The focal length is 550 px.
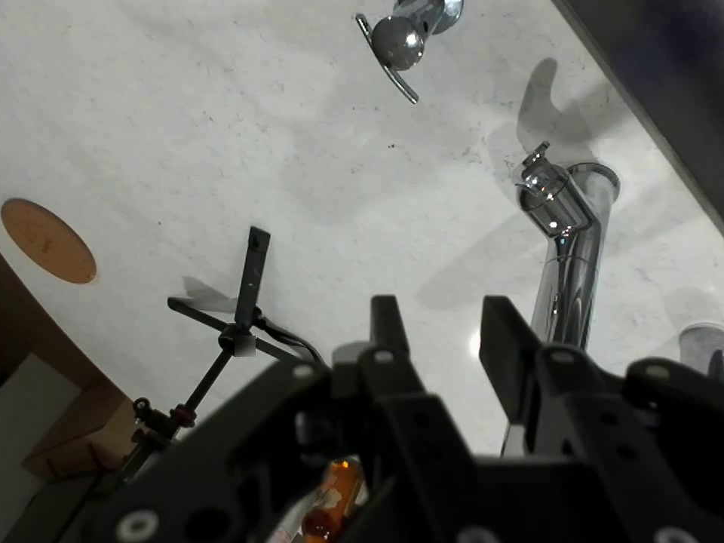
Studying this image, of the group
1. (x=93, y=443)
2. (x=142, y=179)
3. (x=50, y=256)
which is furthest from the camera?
(x=93, y=443)

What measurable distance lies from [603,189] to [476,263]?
0.556 ft

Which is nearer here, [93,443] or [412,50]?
[412,50]

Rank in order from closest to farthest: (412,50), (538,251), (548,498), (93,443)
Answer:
(548,498), (412,50), (538,251), (93,443)

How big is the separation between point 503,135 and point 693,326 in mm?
267

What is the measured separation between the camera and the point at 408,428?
94mm

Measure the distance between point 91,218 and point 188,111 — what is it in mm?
326

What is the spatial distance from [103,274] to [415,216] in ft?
1.980

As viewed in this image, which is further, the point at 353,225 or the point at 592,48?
the point at 353,225

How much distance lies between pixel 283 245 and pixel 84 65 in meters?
0.302

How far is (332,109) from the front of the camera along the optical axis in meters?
0.528

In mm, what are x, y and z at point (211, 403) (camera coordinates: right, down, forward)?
(-313, 275, 1137)

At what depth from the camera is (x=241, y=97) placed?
557 millimetres

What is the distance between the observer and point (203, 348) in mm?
973

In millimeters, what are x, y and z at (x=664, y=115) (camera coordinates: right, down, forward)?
(227, -117, 427)

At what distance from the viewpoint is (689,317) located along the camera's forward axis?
54.3 cm

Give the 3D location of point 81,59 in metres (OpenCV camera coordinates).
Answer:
(-0.313, -0.236, 0.605)

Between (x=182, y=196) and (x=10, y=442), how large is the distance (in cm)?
381.9

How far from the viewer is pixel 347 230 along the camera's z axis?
63.5 centimetres

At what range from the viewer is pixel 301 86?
52.3 centimetres

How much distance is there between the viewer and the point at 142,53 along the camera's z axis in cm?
56.6

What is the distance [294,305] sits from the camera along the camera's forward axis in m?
0.775

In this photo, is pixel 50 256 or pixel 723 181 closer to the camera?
pixel 723 181
